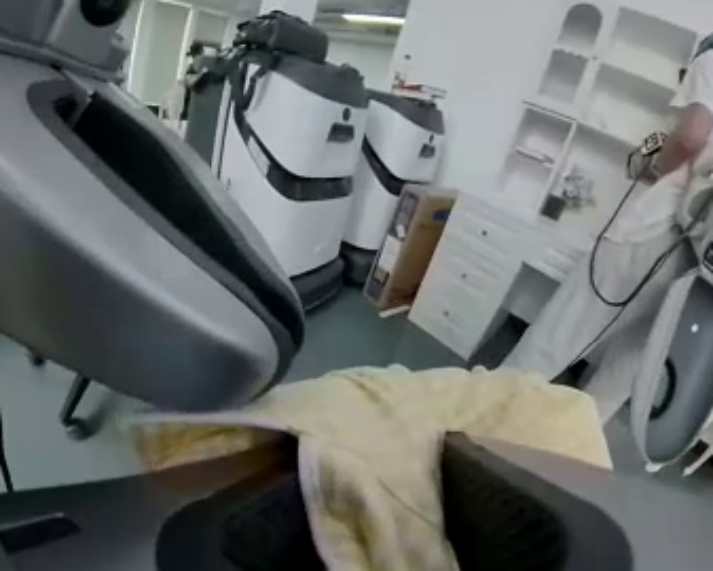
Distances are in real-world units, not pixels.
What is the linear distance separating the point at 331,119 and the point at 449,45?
1248 millimetres

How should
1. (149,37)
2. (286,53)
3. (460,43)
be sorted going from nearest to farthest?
(286,53), (460,43), (149,37)

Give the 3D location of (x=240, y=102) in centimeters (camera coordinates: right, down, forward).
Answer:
(-40.2, -60.9, 96.5)

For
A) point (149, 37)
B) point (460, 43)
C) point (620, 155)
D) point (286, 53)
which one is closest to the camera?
point (286, 53)

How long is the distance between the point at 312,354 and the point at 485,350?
2.950 ft

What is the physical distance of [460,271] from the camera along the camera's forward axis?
4.595 feet

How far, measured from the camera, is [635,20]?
0.86 m

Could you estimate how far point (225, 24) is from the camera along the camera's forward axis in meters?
3.92

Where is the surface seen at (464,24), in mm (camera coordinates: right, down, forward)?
(616, -1585, 1522)

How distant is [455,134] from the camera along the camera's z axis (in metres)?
1.73

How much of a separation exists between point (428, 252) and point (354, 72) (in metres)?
0.92

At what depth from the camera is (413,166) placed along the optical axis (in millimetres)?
1590

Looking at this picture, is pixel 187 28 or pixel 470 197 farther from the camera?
pixel 187 28

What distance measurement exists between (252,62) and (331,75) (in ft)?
0.88

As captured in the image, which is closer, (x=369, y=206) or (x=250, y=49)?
(x=250, y=49)

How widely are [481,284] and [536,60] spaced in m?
1.25

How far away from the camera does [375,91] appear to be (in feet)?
4.83

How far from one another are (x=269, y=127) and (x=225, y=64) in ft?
1.08

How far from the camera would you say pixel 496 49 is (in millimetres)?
1436

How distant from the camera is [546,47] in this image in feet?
3.76

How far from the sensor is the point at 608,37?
93.9 cm

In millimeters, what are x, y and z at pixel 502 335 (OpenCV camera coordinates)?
(839, 294, 1716)
